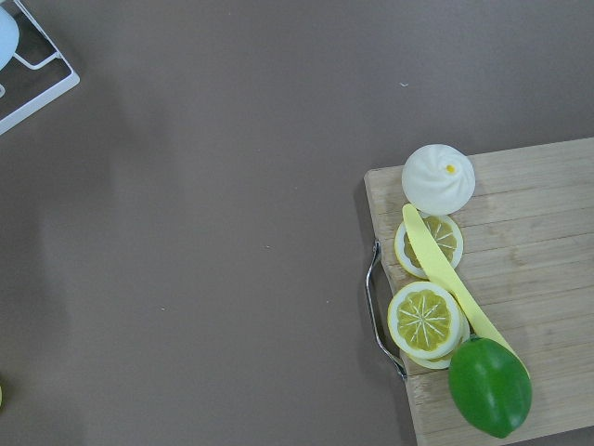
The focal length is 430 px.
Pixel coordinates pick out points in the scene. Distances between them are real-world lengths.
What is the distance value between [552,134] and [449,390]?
0.260m

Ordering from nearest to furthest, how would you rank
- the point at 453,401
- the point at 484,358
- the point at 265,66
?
the point at 484,358 < the point at 453,401 < the point at 265,66

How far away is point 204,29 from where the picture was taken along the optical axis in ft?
1.342

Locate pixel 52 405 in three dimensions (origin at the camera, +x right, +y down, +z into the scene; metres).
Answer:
(-0.191, 0.140, 0.335)

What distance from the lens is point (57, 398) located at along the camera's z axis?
336mm

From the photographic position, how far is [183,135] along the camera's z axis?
0.387 metres

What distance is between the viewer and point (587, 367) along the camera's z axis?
355 mm

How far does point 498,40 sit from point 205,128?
0.982 feet

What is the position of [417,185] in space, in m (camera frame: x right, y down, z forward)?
(0.096, -0.032, 0.346)

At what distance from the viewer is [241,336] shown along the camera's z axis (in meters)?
0.354

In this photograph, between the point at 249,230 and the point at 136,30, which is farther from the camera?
the point at 136,30

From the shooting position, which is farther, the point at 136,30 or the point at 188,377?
the point at 136,30

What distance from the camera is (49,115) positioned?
0.384 meters

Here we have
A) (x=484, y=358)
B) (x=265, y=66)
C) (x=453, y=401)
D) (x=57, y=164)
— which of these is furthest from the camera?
(x=265, y=66)

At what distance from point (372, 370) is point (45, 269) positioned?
283mm

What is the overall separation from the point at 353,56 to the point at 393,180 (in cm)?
13.2

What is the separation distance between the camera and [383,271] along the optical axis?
1.222ft

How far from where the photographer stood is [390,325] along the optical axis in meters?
0.333

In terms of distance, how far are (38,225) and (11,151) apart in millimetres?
72

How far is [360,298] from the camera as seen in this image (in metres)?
0.367

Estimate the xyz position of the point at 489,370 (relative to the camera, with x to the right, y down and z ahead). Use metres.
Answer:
(0.136, 0.102, 0.305)

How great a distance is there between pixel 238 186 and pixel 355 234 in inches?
4.37

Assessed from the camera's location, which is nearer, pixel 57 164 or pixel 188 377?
pixel 188 377
